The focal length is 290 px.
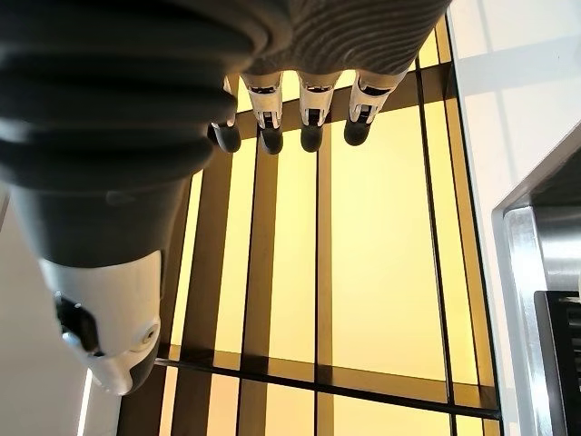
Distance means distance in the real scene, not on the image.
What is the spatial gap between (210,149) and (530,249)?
382 millimetres

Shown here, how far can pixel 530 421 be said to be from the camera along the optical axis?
0.961ft

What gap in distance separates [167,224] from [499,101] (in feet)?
1.444

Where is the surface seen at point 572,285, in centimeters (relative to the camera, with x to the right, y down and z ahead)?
(29.1, 5.3, 27.8)

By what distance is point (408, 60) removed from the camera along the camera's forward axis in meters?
0.088

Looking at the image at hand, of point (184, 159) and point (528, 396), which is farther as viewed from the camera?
point (528, 396)

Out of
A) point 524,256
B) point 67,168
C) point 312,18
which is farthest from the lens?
point 524,256

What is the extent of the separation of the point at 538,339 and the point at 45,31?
42.1 cm

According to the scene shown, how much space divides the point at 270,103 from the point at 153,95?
99mm

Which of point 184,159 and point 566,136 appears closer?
point 184,159

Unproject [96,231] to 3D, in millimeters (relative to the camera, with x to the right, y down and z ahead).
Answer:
(-31, 0, 50)

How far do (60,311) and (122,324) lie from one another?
12 millimetres

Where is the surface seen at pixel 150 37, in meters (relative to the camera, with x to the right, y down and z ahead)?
(-0.019, -0.030, 0.044)

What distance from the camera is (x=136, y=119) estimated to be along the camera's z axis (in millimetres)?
48

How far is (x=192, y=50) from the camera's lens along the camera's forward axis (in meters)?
0.049

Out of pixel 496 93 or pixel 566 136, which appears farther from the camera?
pixel 496 93

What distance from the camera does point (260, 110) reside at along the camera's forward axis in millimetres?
146

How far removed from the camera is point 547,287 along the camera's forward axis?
0.293 metres

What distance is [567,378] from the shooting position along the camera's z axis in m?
0.267

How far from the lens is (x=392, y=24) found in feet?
0.237

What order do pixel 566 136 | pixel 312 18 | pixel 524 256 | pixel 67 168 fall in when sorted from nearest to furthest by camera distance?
pixel 67 168
pixel 312 18
pixel 566 136
pixel 524 256

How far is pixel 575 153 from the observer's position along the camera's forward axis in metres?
0.217
